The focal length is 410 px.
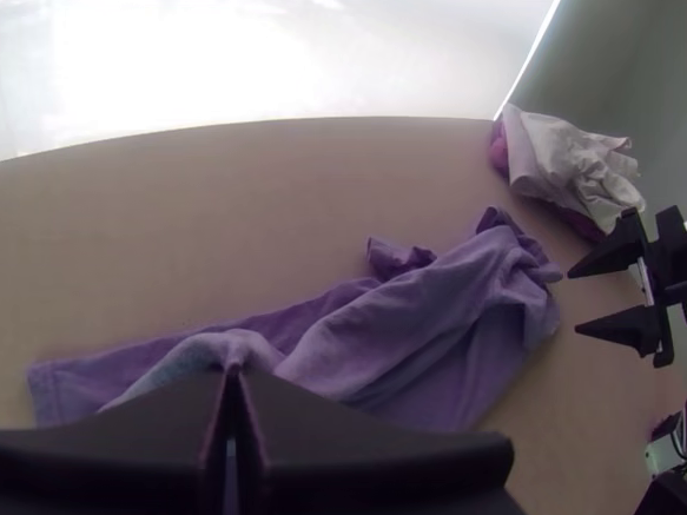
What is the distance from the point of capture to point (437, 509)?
0.04 meters

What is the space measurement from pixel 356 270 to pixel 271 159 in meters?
0.17

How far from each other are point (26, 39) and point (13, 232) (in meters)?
0.37

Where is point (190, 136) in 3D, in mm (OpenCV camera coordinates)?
(-174, -146, 440)

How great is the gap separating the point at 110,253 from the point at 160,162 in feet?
0.44

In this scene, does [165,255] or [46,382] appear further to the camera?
[165,255]

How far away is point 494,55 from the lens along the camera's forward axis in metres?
0.96

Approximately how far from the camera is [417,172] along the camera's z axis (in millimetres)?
552

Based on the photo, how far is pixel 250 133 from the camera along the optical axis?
0.48 metres

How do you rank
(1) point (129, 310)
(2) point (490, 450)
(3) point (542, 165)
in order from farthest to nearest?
(3) point (542, 165)
(1) point (129, 310)
(2) point (490, 450)

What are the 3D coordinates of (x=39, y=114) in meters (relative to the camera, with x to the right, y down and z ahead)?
(-0.496, -0.255, 0.516)

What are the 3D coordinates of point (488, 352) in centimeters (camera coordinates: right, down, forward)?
(14.6, 8.9, 37.4)

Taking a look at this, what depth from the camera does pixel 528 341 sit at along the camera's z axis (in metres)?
0.40

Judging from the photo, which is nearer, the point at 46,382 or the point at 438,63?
the point at 46,382

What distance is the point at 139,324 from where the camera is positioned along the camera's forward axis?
28.4 cm

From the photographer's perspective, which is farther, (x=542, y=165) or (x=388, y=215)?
(x=542, y=165)

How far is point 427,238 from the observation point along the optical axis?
47.0 cm

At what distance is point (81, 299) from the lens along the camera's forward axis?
276 mm

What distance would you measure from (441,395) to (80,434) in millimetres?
327

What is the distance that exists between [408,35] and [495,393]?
2.403 ft

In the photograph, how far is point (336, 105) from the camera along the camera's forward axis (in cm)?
85.2

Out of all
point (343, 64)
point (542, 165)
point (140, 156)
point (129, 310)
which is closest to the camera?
point (129, 310)

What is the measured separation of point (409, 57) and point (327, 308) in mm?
719
